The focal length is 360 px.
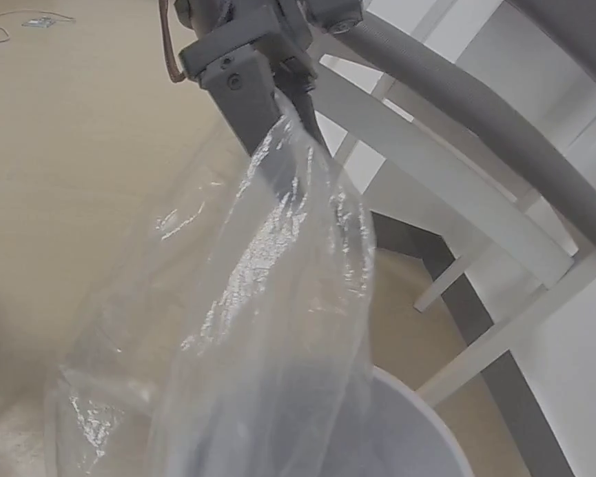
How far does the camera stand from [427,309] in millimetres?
808

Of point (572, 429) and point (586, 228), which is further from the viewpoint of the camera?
point (572, 429)

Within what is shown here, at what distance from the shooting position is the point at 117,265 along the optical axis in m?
0.559

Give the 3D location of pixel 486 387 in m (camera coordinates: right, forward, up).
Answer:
(0.415, 0.667, -0.316)

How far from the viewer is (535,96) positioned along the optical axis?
26.44 inches

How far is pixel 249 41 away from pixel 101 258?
1.632 ft

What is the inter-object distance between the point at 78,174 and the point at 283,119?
2.293ft

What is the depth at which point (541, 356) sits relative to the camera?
58.2 cm

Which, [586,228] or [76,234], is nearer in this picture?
[586,228]

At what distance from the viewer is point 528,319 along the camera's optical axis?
1.031ft

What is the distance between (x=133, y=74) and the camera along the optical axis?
1.158 metres

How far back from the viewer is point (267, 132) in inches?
6.46

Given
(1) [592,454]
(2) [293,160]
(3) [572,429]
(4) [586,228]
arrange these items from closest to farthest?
(2) [293,160] < (4) [586,228] < (1) [592,454] < (3) [572,429]

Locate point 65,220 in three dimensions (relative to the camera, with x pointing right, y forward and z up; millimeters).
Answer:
(-399, 592, 50)

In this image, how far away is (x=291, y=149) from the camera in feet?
0.523

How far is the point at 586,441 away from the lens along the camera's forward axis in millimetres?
437

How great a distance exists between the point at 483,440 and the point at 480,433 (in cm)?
1.7

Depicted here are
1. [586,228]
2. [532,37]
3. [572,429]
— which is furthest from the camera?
[532,37]

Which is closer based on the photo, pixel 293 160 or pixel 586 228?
pixel 293 160

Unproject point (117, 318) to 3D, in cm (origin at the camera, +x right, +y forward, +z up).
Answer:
(-25.9, 48.6, -9.9)

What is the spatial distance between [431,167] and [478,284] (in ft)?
1.927

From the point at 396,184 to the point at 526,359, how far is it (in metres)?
0.486

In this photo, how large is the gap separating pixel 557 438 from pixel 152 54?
173.1 cm
